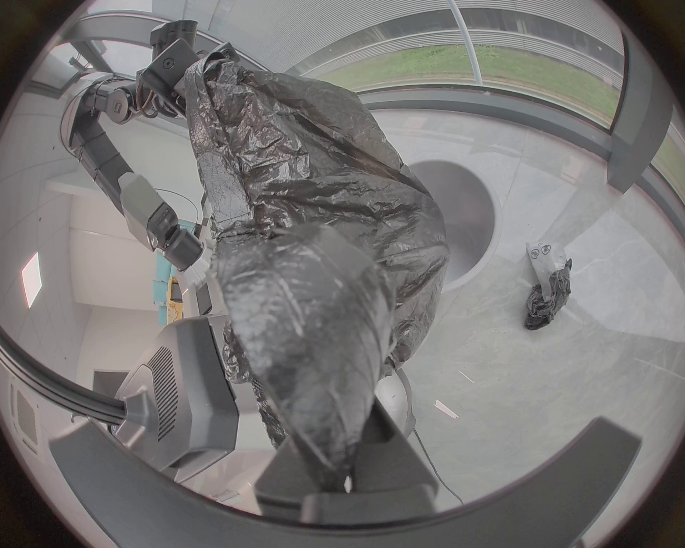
farther from camera: the spot at pixel (440, 367) or the spot at pixel (512, 269)?
Answer: The spot at pixel (440, 367), it's more distant.
farther from camera: the spot at pixel (492, 339) or the spot at pixel (434, 383)?
Answer: The spot at pixel (434, 383), it's more distant.
farther from camera: the spot at pixel (424, 372) or the spot at pixel (496, 381)?
Answer: The spot at pixel (424, 372), it's more distant.
Let me know the depth of the spot at pixel (455, 342). Use metres. Roughly is fine.
Answer: Its depth is about 0.41 meters.
How much is the distance from the spot at pixel (512, 269) to the spot at pixel (434, 383) in metres? Roughly is fine.
Answer: Just about 0.35 meters.
